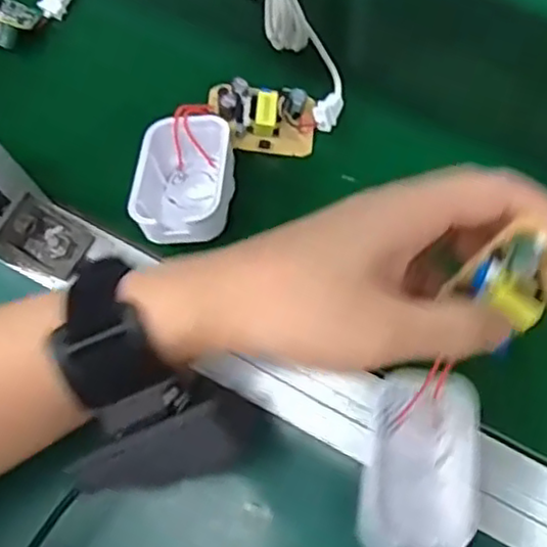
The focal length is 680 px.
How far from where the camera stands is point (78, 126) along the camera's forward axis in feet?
1.51

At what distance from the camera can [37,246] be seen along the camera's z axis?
380 mm

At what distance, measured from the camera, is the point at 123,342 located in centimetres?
25.4

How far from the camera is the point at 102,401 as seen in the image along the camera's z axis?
26.4 centimetres

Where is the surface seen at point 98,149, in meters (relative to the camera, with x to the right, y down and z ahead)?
(-0.119, -0.087, 0.472)

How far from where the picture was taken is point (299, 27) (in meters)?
0.40

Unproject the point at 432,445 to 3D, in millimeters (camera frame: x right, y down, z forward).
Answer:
(74, 79, 316)

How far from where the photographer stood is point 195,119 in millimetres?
362

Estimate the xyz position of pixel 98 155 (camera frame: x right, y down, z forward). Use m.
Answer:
(-0.120, -0.083, 0.473)

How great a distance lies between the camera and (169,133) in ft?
1.21

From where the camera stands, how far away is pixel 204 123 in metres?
0.36

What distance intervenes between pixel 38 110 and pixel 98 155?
49mm

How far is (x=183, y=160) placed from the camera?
1.223ft

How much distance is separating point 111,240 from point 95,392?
0.13 meters
